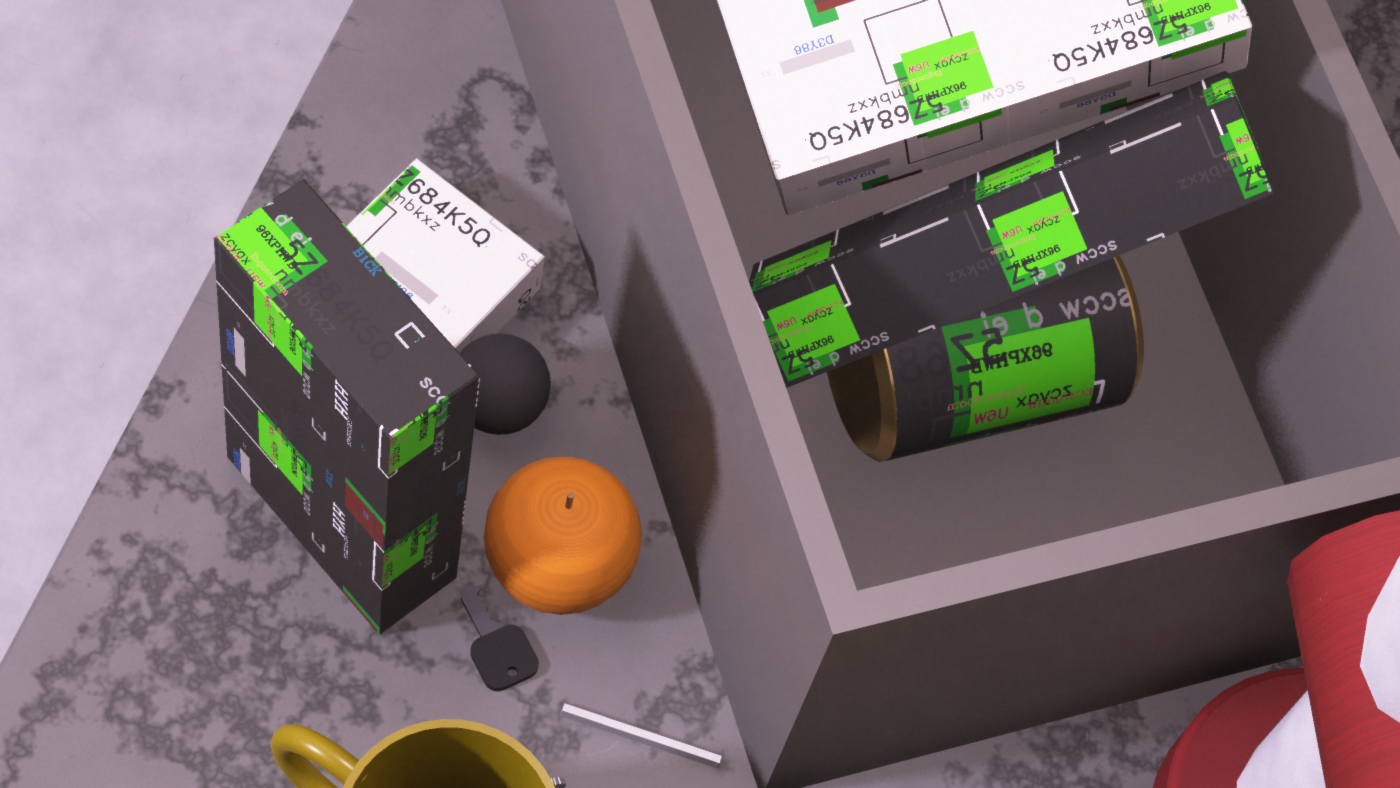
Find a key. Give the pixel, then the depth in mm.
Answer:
(498, 646), 1106 mm

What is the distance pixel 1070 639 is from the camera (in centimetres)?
103.1

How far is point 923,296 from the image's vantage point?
1054 mm

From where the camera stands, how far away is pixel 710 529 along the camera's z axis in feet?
3.539

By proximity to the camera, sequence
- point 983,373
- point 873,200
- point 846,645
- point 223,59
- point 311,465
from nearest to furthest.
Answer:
1. point 846,645
2. point 311,465
3. point 983,373
4. point 873,200
5. point 223,59

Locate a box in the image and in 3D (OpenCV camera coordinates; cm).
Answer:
[343,404], at (-11.9, 0.4, 96.7)

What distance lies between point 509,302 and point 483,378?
4.9 centimetres

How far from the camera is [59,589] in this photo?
3.605ft

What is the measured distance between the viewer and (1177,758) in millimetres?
1088

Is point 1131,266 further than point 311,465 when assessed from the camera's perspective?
Yes

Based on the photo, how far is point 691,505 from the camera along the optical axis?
110.0cm

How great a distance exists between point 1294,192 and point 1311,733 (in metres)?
0.226

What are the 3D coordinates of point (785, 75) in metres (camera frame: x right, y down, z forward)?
(0.031, -0.115, 1.051)

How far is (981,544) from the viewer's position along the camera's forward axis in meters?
1.150

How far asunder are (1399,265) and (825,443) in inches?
9.54

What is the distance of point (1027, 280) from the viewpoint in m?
1.049

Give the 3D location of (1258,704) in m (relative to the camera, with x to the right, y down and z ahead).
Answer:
(0.212, 0.118, 1.099)

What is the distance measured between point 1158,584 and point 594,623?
23.1cm
